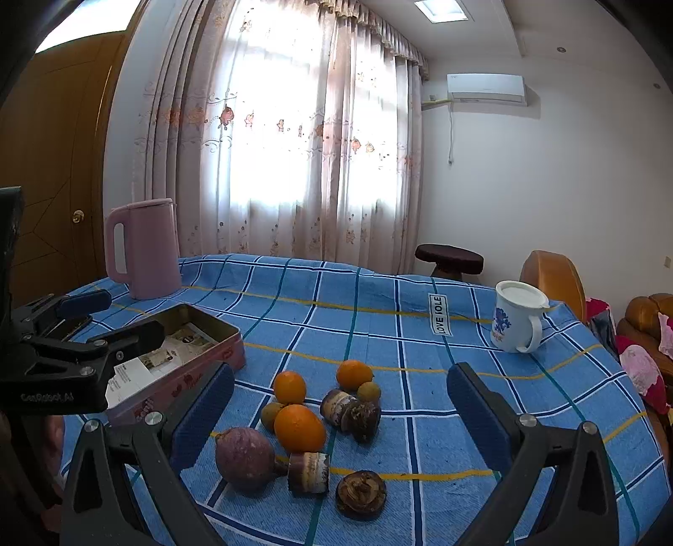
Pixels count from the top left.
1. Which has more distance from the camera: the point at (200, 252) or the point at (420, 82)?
the point at (420, 82)
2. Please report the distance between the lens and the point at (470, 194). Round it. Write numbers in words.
two hundred thirteen centimetres
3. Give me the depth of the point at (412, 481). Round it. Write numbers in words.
sixteen centimetres
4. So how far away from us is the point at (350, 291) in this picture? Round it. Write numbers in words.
forty-nine centimetres
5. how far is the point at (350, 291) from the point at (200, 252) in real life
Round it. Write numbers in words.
ninety-two centimetres
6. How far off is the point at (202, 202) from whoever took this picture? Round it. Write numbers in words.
one hundred three centimetres
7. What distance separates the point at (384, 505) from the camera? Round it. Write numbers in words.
fourteen centimetres
